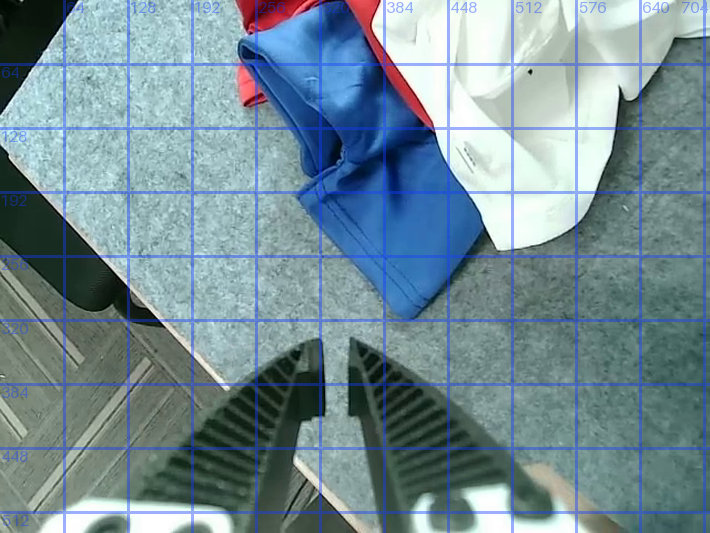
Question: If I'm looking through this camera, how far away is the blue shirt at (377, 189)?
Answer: 28.5 centimeters

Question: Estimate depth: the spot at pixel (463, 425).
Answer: 9.5 centimeters

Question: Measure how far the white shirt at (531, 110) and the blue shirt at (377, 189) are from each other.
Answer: 9.0 centimeters

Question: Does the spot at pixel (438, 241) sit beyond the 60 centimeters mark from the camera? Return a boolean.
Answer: False

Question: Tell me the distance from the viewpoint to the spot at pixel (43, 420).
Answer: 117.3 centimeters

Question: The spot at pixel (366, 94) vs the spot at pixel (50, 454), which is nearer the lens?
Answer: The spot at pixel (366, 94)

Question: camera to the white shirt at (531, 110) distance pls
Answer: 23.5 centimeters

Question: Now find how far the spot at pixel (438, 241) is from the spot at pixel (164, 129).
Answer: 20.3 centimeters

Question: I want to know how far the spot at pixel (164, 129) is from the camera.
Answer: 33.7 centimeters

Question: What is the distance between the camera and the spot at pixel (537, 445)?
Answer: 25.2 centimeters

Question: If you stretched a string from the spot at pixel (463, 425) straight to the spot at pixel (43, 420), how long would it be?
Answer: 135.0 centimeters

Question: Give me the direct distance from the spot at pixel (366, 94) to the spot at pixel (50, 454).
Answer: 126.8 centimeters

